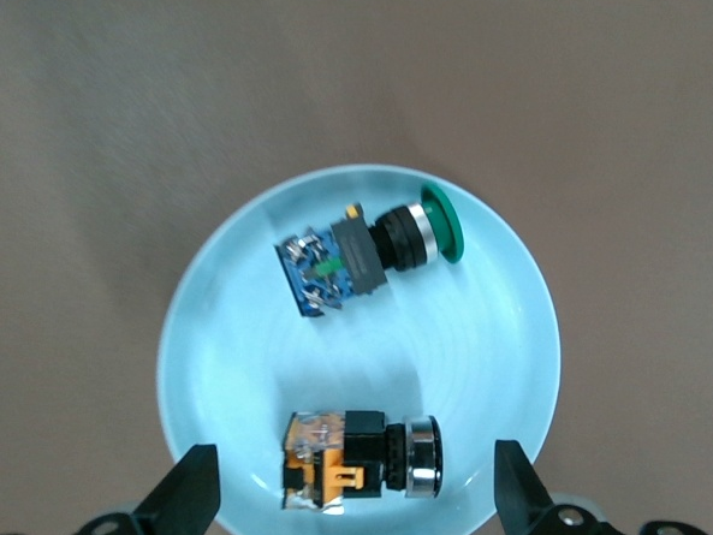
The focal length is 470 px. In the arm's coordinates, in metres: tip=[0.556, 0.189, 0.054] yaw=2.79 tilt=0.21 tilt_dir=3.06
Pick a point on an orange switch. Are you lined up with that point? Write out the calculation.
Orange switch: at (358, 459)
Where the gripper would land: (344, 409)
Error right in the picture: about 0.003 m
Error up in the picture: about -0.015 m
Picture right, in the arm's axes = (cos(yaw), sin(yaw)) = (cos(2.79), sin(2.79)) = (-0.939, 0.344)
Picture up, in the arm's axes = (-sin(yaw), cos(yaw)) = (-0.344, -0.939)
Move = error right * picture right + error up * picture up = 0.003 * (-0.939, 0.344) + (-0.015) * (-0.344, -0.939) = (0.002, 0.015) m
New position = tip + move = (0.556, 0.189) + (0.002, 0.015) = (0.558, 0.204) m
Distance to move = sqrt(0.002^2 + 0.015^2) = 0.015 m
Lined up (within 0.02 m)? 0.015 < 0.02, so yes
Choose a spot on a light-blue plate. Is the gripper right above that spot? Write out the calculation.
Light-blue plate: at (505, 342)
Where the gripper would land: (344, 409)
Error right in the picture: about 0.085 m
Error up in the picture: about 0.024 m
Picture right, in the arm's axes = (cos(yaw), sin(yaw)) = (cos(2.79), sin(2.79)) = (-0.939, 0.344)
Picture up, in the arm's axes = (-sin(yaw), cos(yaw)) = (-0.344, -0.939)
Move = error right * picture right + error up * picture up = 0.085 * (-0.939, 0.344) + 0.024 * (-0.344, -0.939) = (-0.088, 0.007) m
New position = tip + move = (0.556, 0.189) + (-0.088, 0.007) = (0.468, 0.196) m
Distance to move = sqrt((-0.088)^2 + 0.007^2) = 0.088 m
Lined up (within 0.02 m)? 0.088 >= 0.02, so no
